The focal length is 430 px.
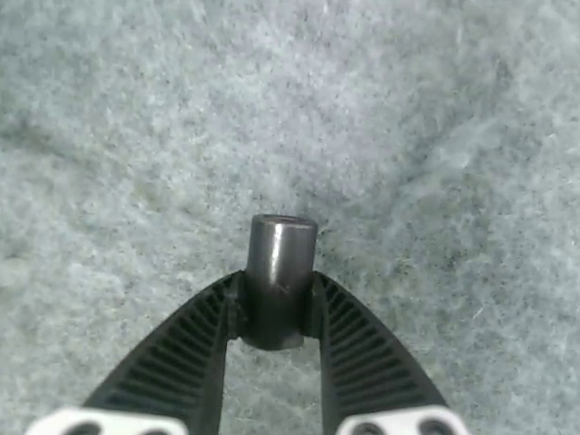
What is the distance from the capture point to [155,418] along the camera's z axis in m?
0.074

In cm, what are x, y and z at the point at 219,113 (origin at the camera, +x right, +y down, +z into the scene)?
(-2.3, -3.4, 13.9)

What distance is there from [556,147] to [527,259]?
0.134 ft

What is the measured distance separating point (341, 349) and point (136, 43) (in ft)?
0.362

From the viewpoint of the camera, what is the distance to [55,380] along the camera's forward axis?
0.441 feet

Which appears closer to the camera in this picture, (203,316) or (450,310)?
(203,316)

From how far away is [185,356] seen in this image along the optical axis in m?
0.094

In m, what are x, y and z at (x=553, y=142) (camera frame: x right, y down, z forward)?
(0.094, -0.027, 0.152)

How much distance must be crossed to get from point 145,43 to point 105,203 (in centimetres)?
5.2

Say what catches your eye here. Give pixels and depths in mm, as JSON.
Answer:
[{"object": "sleeve", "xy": [281, 259], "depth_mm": 120}]

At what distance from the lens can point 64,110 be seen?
0.133m

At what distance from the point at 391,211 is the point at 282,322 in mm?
54

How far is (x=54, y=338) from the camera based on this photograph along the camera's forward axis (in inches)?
5.28

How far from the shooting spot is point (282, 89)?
0.141 meters

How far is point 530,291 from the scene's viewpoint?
0.153 m

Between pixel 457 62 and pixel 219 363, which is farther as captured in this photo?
pixel 457 62

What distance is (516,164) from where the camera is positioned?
0.151 m

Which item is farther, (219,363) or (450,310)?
(450,310)
